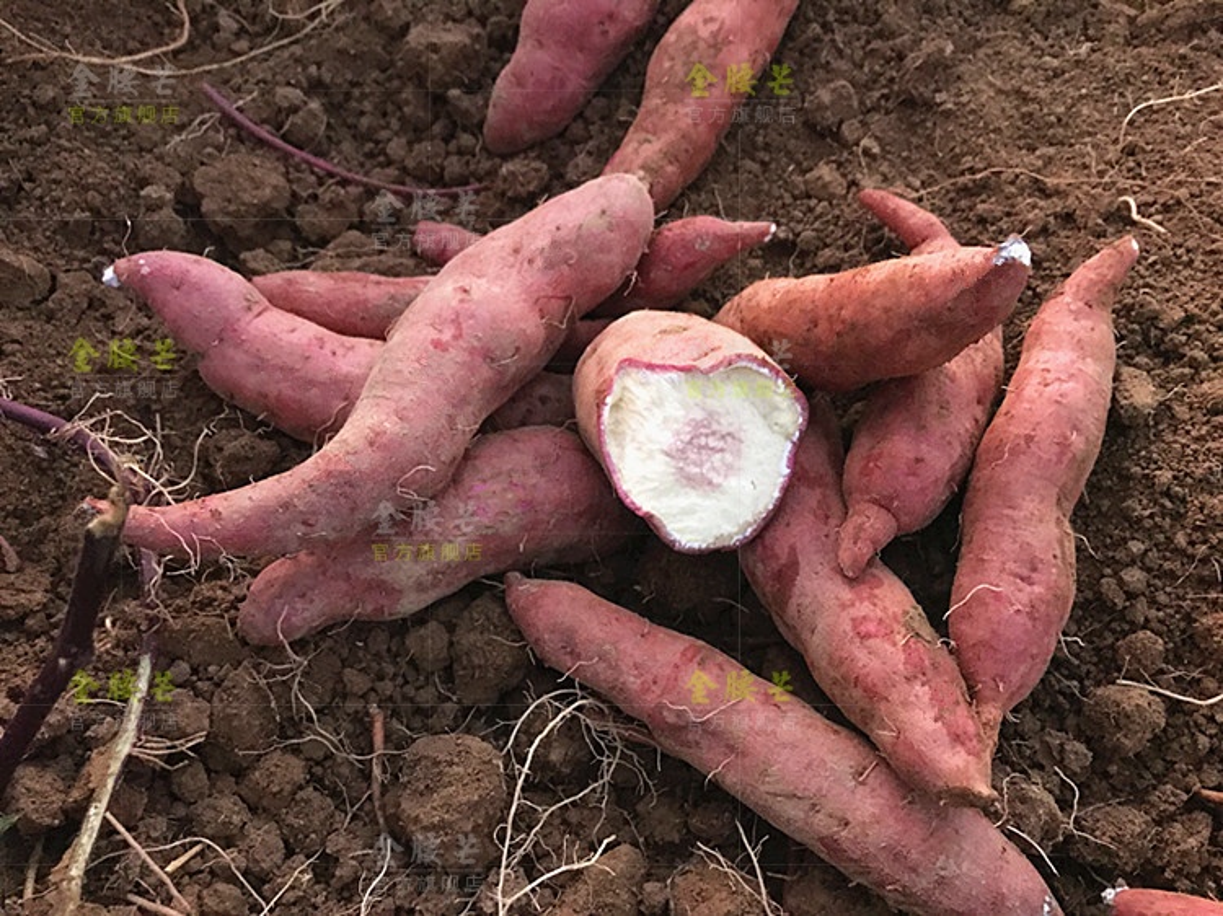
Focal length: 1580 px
Which of the clod of dirt seen at 450,801 and the thin twig on ground seen at 320,162 is at the front, depth-wise?
=> the clod of dirt
What is the true 3D distance from the thin twig on ground seen at 320,162 to the sweet potato stub end seen at 702,449, in centimeters? No need to be exact.
=> 21 centimeters
does the small sweet potato seen at 429,377 exceed 21 centimeters in distance from the camera
=> yes
Measure the small sweet potato seen at 429,377 to the clod of dirt seen at 450,801, straight line. (Unit: centimeters) No need to be exact.
=> 13 centimeters
Tell me how far into the scene the sweet potato stub end sits, measured from the camera. (Unit: centimeters) No need to be exact.
=> 48 centimeters
How much distance separates the camera from the point at 1003,110, in centimeters? No need to be exact.
=> 58 centimeters
